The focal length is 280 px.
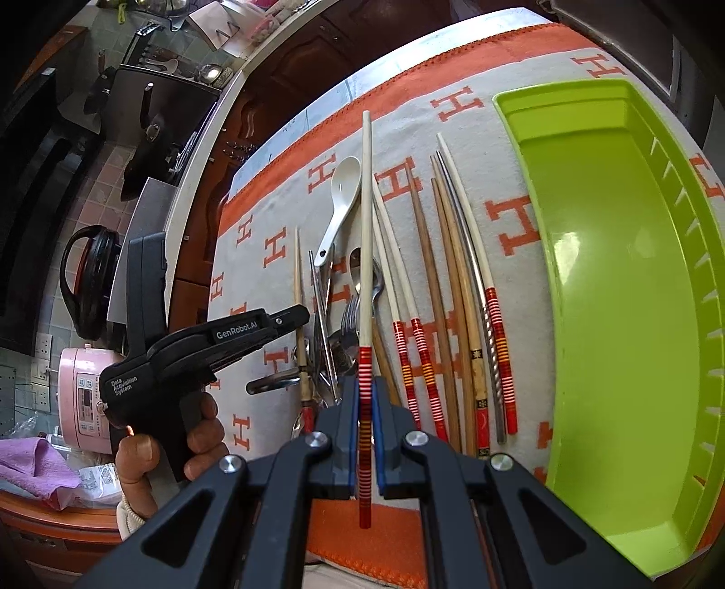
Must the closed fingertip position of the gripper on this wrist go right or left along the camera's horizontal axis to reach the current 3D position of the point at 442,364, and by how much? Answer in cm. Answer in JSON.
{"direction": "right", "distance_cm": 5.0}

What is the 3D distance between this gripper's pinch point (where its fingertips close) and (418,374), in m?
0.068

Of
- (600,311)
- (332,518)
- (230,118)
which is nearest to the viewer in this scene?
(600,311)

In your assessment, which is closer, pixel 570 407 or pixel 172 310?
pixel 570 407

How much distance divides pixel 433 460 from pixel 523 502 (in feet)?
0.099

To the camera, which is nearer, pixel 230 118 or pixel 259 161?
pixel 259 161

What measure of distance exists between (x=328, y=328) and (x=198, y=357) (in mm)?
128

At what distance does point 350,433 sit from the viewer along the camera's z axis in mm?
83

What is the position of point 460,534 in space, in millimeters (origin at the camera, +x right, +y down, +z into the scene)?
(21, 47, 42)

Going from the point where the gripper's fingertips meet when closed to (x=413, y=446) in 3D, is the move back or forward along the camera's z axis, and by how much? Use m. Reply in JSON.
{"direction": "back", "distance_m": 0.054}

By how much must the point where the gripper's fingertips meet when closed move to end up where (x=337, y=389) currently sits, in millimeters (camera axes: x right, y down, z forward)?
(-23, 27, 90)

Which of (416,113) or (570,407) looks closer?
(570,407)

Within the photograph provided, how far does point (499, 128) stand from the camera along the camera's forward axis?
0.171 meters

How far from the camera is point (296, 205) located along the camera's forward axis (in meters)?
0.316

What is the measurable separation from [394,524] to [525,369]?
15.0 centimetres

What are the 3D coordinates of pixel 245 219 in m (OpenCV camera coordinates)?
(-0.192, -0.150, 0.403)

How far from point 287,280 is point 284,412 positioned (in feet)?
0.465

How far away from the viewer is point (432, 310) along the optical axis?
188 mm

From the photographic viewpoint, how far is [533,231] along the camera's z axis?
0.150m

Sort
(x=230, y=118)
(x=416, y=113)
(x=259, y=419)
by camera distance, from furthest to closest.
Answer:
1. (x=230, y=118)
2. (x=259, y=419)
3. (x=416, y=113)

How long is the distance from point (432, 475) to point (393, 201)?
213 millimetres

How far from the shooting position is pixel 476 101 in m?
0.186

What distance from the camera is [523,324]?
0.484ft

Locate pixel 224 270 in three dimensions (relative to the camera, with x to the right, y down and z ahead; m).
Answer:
(-0.231, -0.070, 0.416)

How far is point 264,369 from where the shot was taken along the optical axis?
294 mm

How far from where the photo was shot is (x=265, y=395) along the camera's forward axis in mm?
286

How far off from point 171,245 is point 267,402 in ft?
1.311
